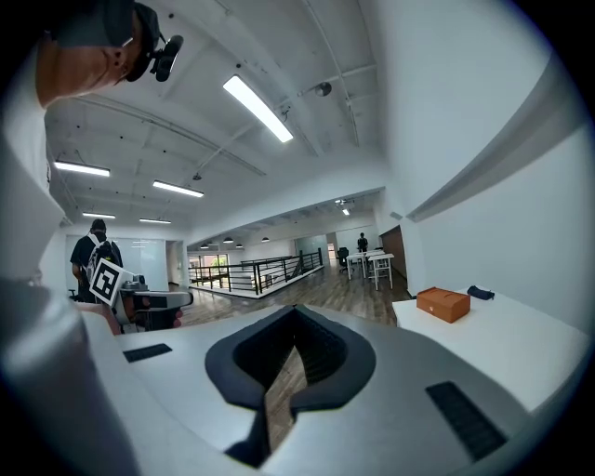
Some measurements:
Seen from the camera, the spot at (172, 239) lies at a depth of 183 in.
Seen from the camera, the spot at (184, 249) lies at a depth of 190 in.
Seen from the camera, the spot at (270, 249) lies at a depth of 195 in.
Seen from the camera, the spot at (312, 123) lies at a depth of 79 in.
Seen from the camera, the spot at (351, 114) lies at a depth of 68 in.
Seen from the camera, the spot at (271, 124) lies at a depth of 61 in.
